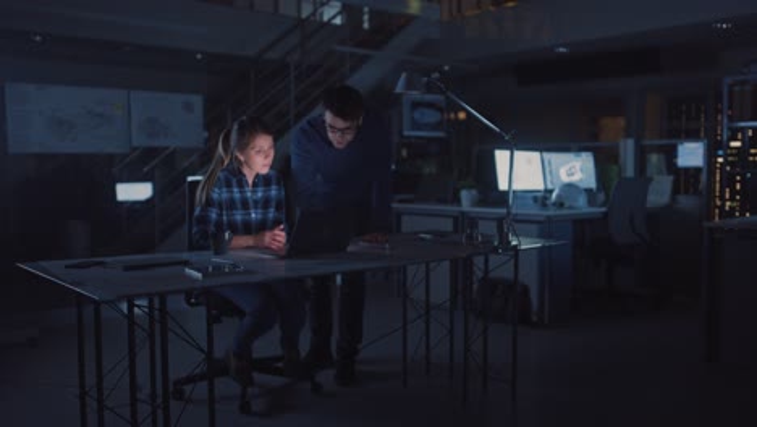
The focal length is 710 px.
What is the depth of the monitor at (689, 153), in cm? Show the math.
Edges: (676, 154), (704, 154)
Physical span ≈ 27.3 cm
Span in the image = 704 − 676 = 28 px
Depth = focal length × physical span / span in the image = 710 × 27.3 / 28 = 692.2 cm
